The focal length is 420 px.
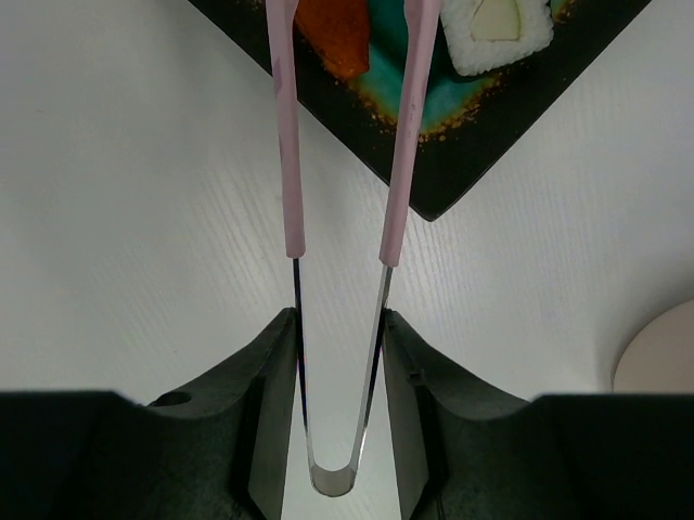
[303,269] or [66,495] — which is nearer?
[66,495]

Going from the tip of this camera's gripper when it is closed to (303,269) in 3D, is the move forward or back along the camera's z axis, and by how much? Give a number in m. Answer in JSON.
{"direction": "forward", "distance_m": 0.089}

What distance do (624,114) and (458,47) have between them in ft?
0.355

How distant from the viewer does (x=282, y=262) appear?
23.6 centimetres

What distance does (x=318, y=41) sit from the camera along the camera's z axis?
171 millimetres

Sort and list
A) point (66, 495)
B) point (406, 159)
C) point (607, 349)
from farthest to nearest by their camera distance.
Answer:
point (607, 349) → point (406, 159) → point (66, 495)

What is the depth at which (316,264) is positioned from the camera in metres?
0.237

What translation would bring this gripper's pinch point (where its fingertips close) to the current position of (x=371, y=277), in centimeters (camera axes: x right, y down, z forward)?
(1.5, -1.1, 9.3)

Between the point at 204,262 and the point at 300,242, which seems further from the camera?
the point at 204,262

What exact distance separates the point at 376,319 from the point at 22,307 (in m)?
0.203

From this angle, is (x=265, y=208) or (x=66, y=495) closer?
(x=66, y=495)

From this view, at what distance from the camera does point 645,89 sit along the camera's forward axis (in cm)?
21.0

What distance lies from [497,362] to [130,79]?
0.845 feet

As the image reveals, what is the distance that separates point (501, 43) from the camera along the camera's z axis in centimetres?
16.6

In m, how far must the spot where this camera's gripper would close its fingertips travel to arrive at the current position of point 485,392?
0.077

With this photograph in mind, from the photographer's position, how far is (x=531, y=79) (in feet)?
0.611

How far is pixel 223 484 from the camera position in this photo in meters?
0.060

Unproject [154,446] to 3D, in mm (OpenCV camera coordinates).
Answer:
(-20, 18, 42)

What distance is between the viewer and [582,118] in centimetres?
21.4

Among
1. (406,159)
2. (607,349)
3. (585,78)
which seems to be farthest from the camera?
(607,349)

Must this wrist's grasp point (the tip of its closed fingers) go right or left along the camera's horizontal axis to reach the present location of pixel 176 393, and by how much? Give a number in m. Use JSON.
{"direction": "left", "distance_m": 0.029}

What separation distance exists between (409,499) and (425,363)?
0.031 metres

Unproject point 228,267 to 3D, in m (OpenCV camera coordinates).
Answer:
(-0.067, 0.002, 0.236)

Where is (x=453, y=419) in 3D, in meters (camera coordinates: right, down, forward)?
(0.015, 0.022, 0.059)

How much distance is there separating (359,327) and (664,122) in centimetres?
19.6

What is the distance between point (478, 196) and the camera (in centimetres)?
22.7
